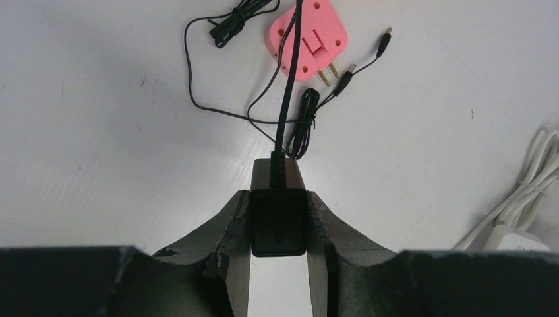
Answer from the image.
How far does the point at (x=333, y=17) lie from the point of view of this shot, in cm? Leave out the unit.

24.6

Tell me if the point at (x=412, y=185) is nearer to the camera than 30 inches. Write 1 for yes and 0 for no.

1

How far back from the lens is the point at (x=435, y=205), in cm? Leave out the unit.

34.9

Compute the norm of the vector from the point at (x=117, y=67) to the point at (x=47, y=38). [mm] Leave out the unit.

45

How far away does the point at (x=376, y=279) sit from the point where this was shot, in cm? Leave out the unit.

3.9

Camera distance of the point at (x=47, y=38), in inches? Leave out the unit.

7.9

